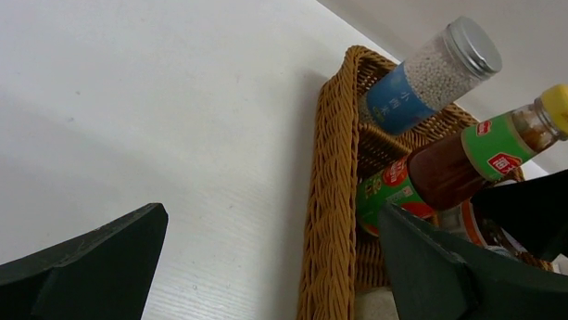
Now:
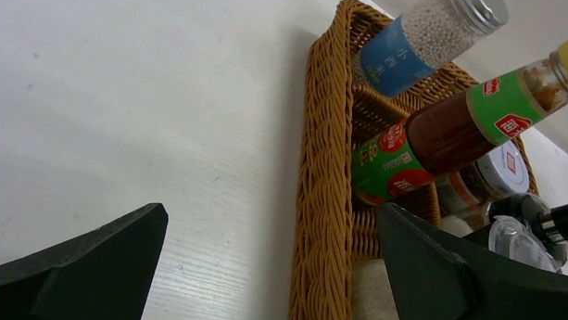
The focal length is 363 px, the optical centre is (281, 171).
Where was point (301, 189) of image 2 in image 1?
[309, 219]
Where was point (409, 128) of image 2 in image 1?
[410, 164]
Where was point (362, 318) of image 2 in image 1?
out of view
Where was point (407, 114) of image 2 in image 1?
[410, 151]
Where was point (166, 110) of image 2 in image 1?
[187, 143]
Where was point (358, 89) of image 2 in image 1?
[363, 127]
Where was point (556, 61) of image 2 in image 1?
[539, 106]
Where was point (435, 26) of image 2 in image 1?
[435, 72]
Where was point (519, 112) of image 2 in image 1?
[509, 151]
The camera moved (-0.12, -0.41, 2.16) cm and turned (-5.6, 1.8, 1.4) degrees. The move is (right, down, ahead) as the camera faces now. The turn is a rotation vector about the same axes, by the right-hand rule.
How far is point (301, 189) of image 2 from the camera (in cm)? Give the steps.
Match in image 1: (309, 219)
Lens distortion: small
Without the rotation = (309, 219) rotated by (5.6, -1.8, -1.4) degrees = (298, 183)
Disparity in y = 183 - 189 = -6 px, too small to triangulate
Depth: about 29.5 cm
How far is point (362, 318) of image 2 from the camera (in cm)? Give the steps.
Match in image 1: out of view, so can't triangulate
Depth: about 23.1 cm
